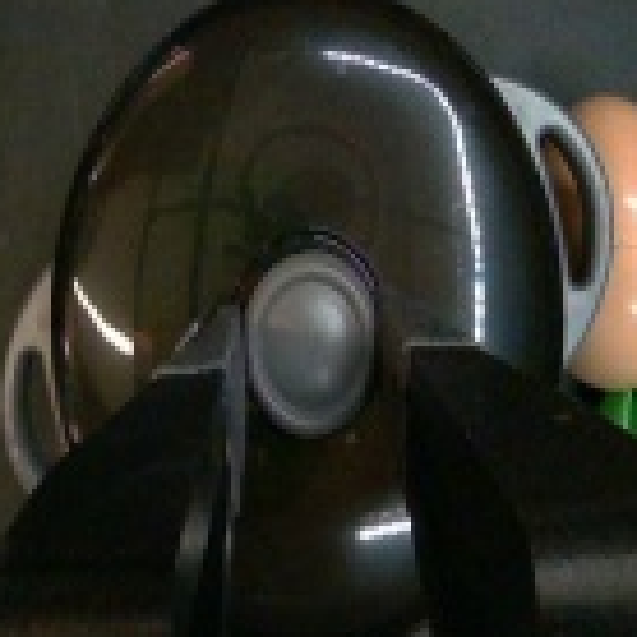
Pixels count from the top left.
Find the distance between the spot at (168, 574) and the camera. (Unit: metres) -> About 0.072 m.
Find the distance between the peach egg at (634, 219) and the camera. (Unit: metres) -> About 0.199 m.
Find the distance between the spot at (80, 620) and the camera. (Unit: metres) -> About 0.071 m.
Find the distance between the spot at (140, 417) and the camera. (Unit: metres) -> About 0.099 m.
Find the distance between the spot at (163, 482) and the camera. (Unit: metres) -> About 0.085 m.
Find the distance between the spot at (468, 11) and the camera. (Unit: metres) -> About 0.221 m.
